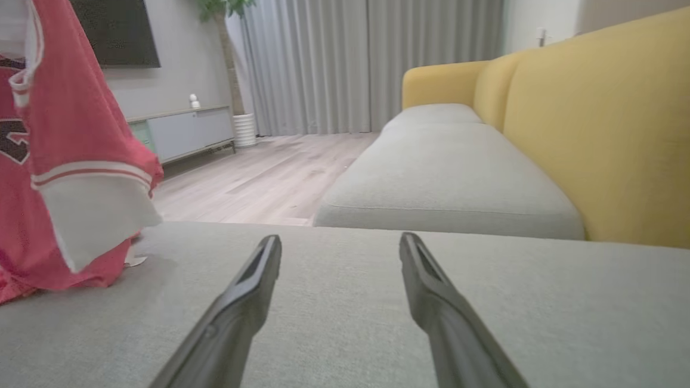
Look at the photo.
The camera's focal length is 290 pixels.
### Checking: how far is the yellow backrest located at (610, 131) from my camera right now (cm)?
56

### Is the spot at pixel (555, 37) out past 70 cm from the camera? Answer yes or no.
yes

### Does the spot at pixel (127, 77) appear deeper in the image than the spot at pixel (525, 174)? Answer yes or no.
yes

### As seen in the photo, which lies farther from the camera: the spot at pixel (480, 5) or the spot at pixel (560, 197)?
spot at pixel (480, 5)

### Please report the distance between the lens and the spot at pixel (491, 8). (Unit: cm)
320

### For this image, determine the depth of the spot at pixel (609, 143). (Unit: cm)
56

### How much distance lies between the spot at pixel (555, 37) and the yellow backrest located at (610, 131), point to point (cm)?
161

